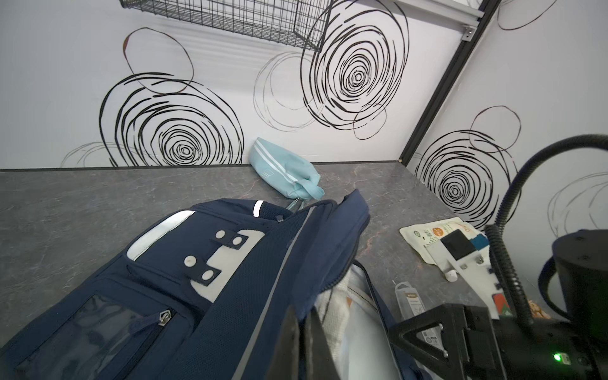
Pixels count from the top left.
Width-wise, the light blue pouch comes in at 9.9 centimeters.
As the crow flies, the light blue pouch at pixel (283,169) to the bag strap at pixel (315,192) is 10.7 centimeters.
